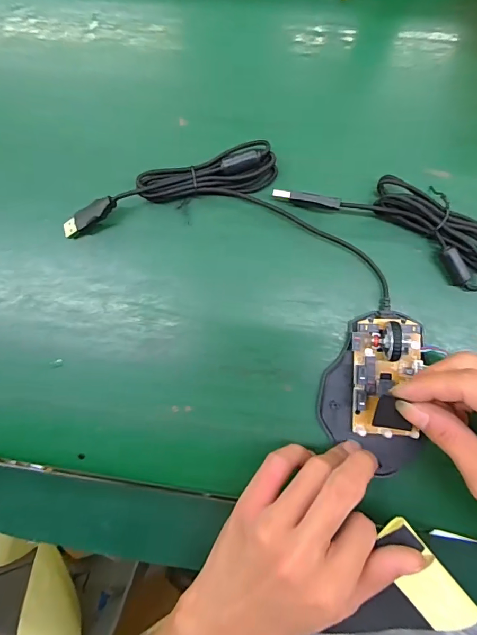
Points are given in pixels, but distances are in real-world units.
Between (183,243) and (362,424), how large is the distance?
0.18 meters

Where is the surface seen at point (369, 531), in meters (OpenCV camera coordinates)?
(0.077, 0.126, 0.241)

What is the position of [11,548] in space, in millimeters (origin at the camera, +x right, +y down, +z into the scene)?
(-465, 474, 836)

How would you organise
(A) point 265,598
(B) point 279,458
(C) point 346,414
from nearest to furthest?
(A) point 265,598 → (B) point 279,458 → (C) point 346,414

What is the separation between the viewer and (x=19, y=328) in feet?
0.99

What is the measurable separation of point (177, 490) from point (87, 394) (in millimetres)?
98

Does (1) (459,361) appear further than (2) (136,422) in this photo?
No

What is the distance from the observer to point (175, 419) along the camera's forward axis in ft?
0.98

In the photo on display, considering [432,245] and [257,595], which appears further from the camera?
[432,245]

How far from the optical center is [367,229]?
0.29m

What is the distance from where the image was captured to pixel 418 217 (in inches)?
11.02

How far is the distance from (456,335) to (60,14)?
389 millimetres

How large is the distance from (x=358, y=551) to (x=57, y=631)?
0.70 meters

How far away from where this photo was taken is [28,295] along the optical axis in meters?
0.31

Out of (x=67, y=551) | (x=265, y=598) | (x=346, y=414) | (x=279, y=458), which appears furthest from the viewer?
(x=67, y=551)

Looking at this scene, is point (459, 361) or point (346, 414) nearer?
point (459, 361)

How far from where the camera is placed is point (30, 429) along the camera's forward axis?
302mm

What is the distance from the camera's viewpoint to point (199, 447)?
0.30 metres

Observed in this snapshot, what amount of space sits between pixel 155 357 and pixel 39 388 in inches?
3.51

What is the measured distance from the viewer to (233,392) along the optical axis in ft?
0.99

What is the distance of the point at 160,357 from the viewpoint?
302mm

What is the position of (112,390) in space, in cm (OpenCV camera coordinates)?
(-9.3, 5.4, 30.0)

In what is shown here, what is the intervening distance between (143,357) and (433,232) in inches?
8.77
